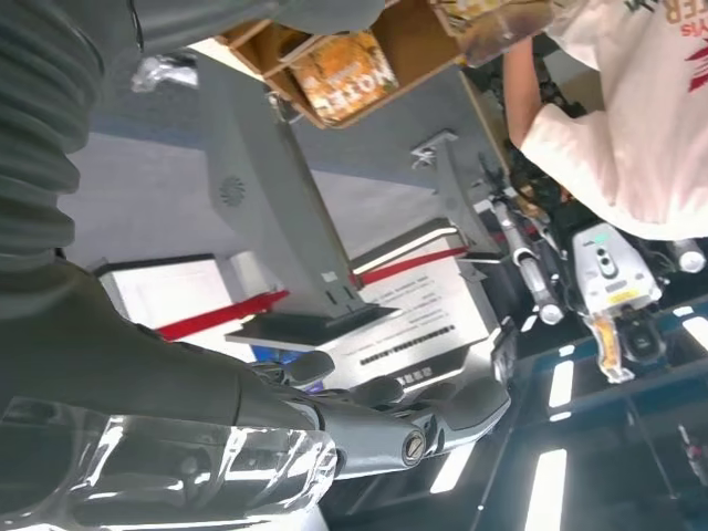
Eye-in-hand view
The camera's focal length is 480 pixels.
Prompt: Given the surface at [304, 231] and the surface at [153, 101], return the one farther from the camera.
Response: The surface at [153, 101].

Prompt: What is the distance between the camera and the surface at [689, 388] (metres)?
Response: Approx. 3.20 meters.

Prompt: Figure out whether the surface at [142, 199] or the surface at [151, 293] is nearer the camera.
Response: The surface at [142, 199].

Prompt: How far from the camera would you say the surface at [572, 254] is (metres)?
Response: Approx. 1.87 meters.

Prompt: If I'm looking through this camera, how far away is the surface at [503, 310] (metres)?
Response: Approx. 6.05 meters.

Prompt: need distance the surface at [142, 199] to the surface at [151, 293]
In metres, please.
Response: Approx. 1.02 meters.

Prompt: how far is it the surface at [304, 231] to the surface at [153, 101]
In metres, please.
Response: Approx. 0.78 meters.

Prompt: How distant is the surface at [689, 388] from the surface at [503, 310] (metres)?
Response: Approx. 2.91 meters.

